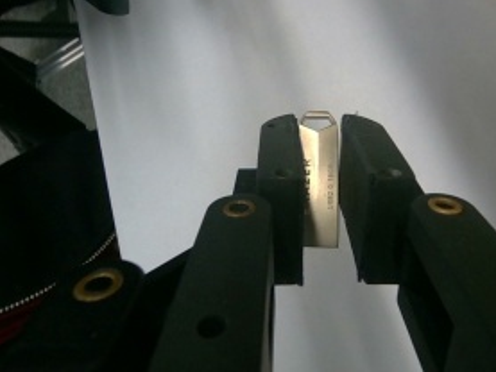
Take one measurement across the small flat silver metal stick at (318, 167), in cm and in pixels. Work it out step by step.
Actual size ≈ 3.4 cm
Endpoints: (318, 111), (318, 245)
Size in the image = 245 - 111 = 134 px
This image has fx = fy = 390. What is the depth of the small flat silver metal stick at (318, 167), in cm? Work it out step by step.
Distance from the camera = focal length · actual size / size in the image = 390 · 3.4 / 134 = 9.9 cm
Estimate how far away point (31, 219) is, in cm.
28.3
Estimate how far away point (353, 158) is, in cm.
9.1
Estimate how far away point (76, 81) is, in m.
1.26
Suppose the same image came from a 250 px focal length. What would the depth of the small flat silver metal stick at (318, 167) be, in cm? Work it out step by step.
Distance from the camera = focal length · actual size / size in the image = 250 · 3.4 / 134 = 6.3 cm
